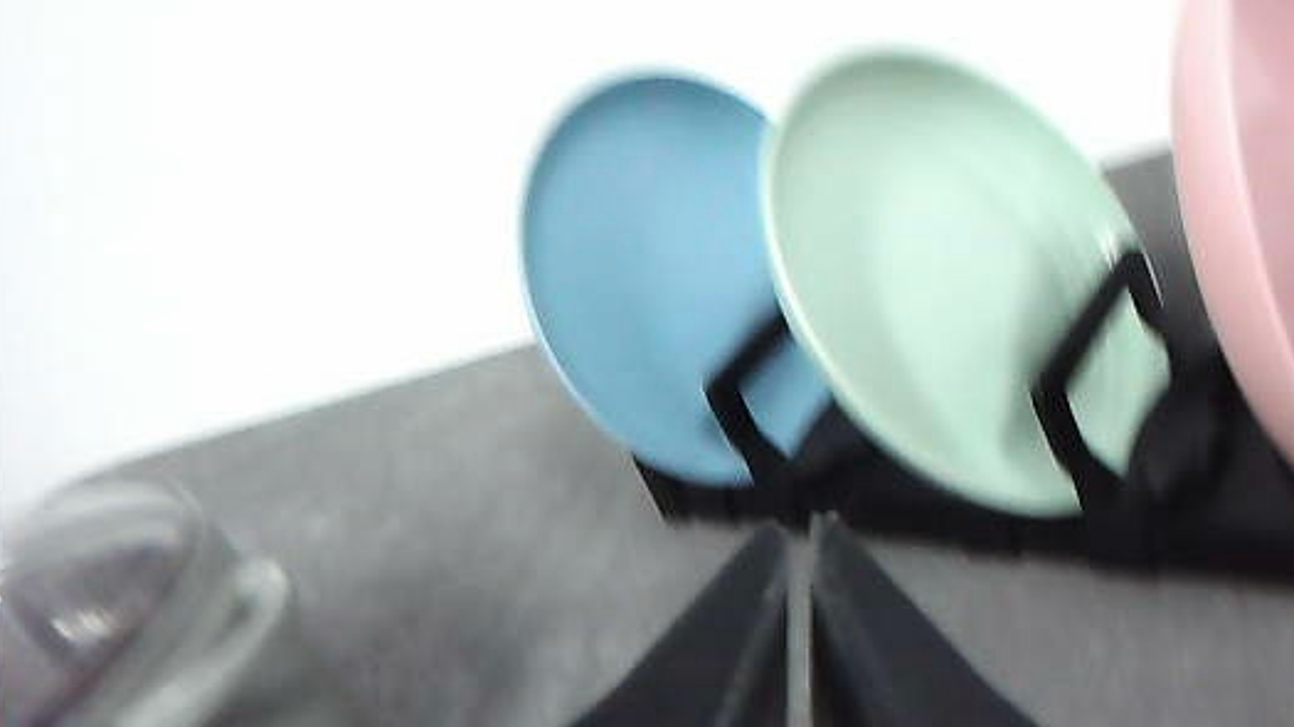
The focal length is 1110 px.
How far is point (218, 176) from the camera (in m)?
0.85
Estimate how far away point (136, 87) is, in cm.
82.6
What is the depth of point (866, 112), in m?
0.47
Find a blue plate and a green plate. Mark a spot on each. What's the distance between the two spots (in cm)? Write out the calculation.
Blue plate: at (644, 262), depth: about 54.4 cm
Green plate: at (940, 230), depth: about 47.8 cm
Gap across the image: about 13.7 cm
Depth gap = 54.4 - 47.8 = 6.6 cm
Straight-line distance = sqrt(gap across the image^2 + depth gap^2) = sqrt(13.7^2 + 6.6^2) = 15.2 cm
